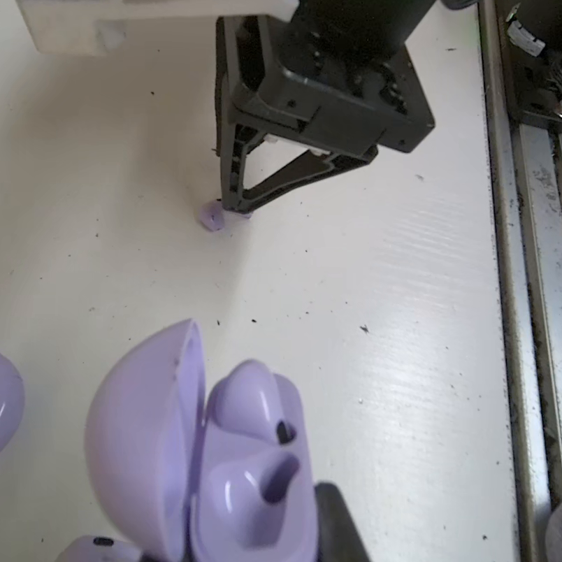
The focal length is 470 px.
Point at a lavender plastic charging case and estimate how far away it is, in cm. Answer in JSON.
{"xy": [198, 479], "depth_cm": 7.8}
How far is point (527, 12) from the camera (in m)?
0.376
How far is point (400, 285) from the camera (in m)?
0.274
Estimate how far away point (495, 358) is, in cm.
25.7
